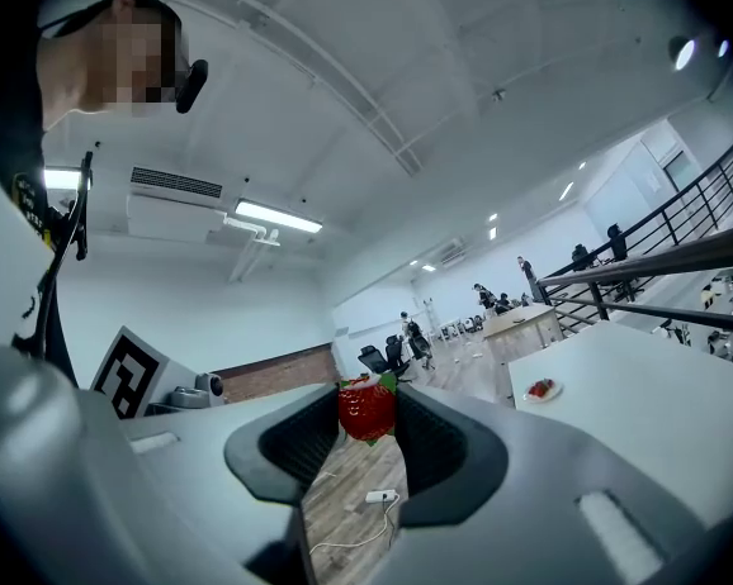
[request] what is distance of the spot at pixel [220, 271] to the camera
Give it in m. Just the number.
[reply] 2.71
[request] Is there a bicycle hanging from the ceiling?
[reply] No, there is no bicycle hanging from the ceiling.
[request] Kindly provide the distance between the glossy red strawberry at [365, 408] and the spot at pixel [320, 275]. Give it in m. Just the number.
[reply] 4.29
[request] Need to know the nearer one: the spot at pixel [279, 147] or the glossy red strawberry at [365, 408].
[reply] glossy red strawberry at [365, 408]
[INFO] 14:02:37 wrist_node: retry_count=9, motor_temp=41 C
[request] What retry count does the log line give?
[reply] The log line gives a retry count of 9.
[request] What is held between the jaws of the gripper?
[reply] A red strawberry
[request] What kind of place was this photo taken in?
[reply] It was taken in a large indoor room with white walls and a wood-look floor.
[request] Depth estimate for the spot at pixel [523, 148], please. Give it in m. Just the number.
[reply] 1.91
